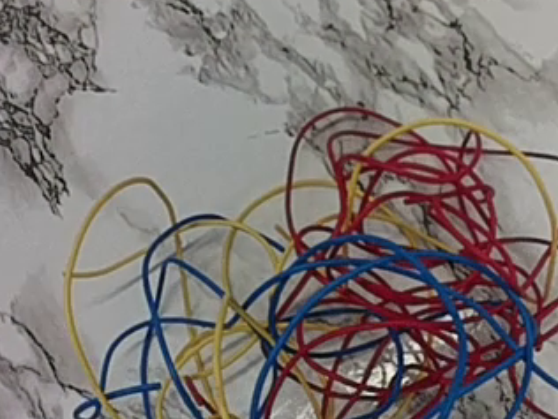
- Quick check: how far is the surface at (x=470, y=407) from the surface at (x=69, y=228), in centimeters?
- 17 cm
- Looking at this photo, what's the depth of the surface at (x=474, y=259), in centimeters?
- 21 cm
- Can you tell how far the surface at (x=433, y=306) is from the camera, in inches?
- 8 in
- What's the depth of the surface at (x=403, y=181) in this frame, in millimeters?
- 229 mm
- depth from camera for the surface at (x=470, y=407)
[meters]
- 0.20 m
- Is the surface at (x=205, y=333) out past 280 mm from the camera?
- nope
